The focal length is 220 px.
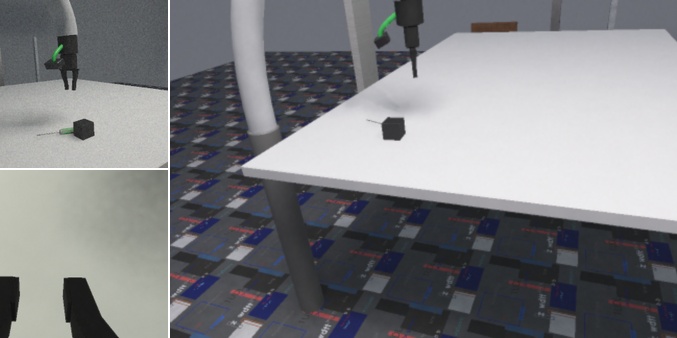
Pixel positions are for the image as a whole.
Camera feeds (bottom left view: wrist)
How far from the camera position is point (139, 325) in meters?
0.35

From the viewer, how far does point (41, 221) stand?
0.781 ft

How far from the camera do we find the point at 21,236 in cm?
24.3

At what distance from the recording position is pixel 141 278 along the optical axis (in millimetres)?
304
